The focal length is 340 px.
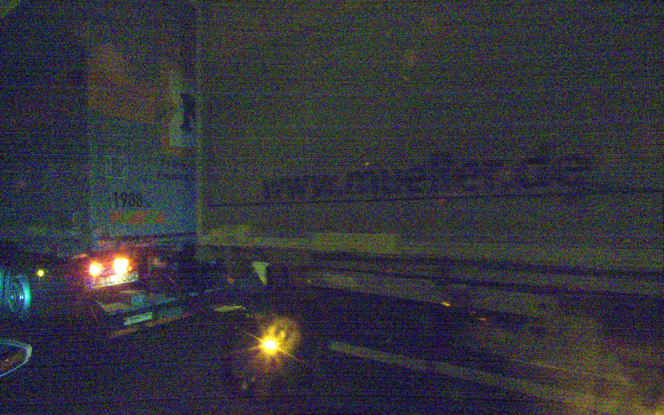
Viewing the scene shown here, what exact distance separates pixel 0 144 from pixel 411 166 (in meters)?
5.55

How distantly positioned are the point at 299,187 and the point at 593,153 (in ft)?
4.42

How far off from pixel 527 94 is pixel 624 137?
0.33 metres

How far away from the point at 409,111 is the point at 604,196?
0.78 meters

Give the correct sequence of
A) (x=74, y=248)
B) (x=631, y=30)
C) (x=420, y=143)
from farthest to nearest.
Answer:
(x=74, y=248) > (x=420, y=143) > (x=631, y=30)

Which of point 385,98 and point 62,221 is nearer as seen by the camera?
point 385,98

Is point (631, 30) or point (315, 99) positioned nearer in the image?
point (631, 30)

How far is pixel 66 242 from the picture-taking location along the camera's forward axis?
11.6ft

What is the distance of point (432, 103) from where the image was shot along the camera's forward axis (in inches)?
56.7

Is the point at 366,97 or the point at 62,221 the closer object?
the point at 366,97

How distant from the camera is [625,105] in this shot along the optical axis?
3.58ft

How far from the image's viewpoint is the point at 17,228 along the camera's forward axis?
4.10 metres

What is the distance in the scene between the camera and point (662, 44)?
1.05m

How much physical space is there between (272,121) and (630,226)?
1725 mm

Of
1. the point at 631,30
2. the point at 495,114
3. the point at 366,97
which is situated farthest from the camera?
the point at 366,97

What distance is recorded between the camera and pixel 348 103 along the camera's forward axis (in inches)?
62.4

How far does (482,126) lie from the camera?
133cm

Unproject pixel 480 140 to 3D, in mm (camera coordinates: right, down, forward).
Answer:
(565, -269, 1295)

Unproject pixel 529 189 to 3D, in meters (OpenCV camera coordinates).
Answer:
(0.76, -0.09, 1.30)

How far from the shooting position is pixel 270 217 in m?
2.03

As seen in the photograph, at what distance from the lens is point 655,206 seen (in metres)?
1.09

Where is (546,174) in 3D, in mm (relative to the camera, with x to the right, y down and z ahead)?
(794, -142, 1262)

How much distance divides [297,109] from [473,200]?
101cm
